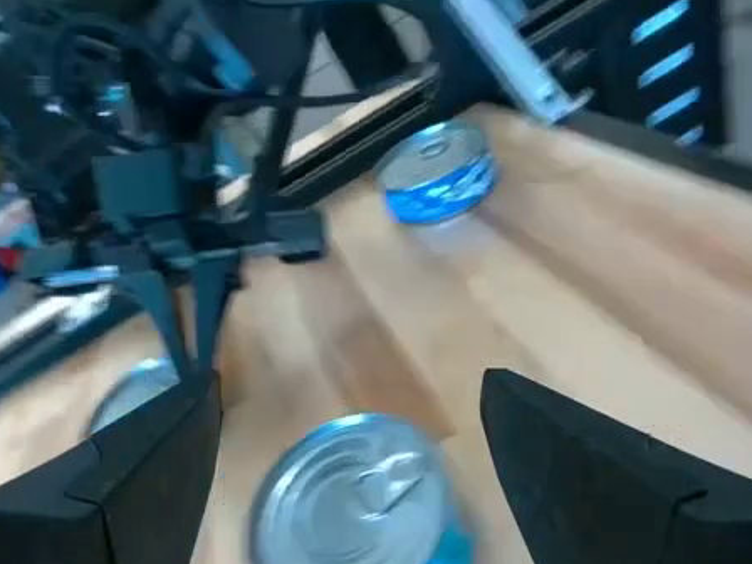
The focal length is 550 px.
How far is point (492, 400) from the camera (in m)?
0.101
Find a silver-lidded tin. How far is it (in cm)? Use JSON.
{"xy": [360, 534], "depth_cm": 19.7}
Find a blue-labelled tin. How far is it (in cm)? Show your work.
Location: (437, 170)
Edges: (384, 194), (489, 152)
Span in pixels = √((489 − 384)² + (194 − 152)²) = 113 px
Real span ≈ 7.5 cm
Distance = focal length × real span / span in pixels = 550 × 7.5 / 113 = 36.5 cm
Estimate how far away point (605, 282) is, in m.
0.270
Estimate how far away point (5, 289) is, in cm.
430.1
